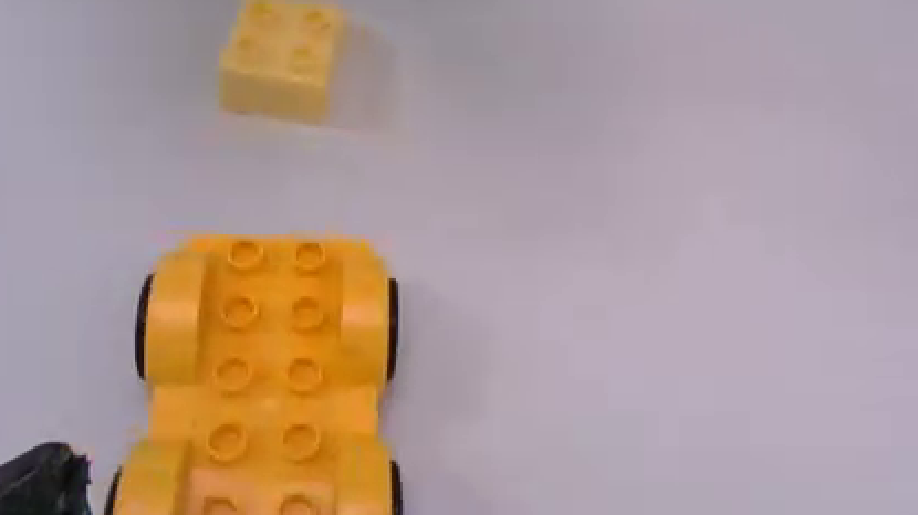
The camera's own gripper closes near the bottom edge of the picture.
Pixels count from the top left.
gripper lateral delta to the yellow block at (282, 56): 0.070m to the left
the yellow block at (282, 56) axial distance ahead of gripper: 0.184m
